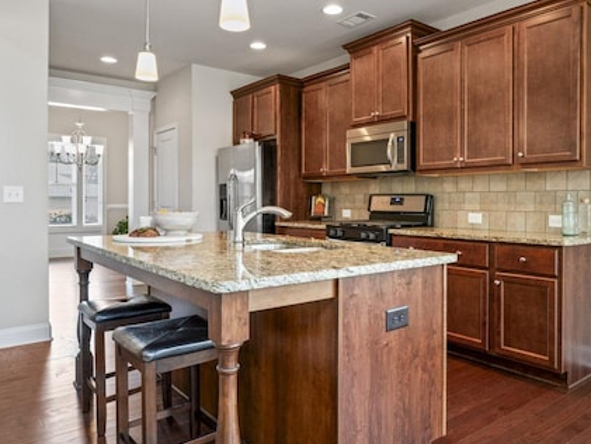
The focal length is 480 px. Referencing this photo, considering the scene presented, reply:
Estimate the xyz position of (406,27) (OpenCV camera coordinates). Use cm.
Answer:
(91, -159, 378)

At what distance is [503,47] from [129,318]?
2866mm

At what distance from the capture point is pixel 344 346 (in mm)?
1617

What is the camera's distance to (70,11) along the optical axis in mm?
4093

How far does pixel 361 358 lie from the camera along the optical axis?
1.66 metres

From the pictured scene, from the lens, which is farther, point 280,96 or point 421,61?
point 280,96

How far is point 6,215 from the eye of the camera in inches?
147

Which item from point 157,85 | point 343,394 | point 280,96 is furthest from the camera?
point 157,85

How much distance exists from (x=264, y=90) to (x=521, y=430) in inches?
163

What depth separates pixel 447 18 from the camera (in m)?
3.90

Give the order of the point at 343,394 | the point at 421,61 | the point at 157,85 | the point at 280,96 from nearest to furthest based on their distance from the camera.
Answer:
1. the point at 343,394
2. the point at 421,61
3. the point at 280,96
4. the point at 157,85

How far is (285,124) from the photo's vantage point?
5.10m

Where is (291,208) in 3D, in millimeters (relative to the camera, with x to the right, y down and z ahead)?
(-33, -147, 5176)

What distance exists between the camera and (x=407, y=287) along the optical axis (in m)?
1.82

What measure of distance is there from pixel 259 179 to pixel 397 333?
3433mm

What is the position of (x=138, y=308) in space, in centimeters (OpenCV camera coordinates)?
(-76, 42, 241)

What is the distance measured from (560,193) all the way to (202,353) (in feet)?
8.72

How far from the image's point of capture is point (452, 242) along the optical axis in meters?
3.20

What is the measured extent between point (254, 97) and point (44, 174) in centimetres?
236

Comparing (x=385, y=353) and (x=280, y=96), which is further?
(x=280, y=96)

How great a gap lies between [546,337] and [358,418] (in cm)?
161

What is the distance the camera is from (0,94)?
3.67 m

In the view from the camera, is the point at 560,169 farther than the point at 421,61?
No
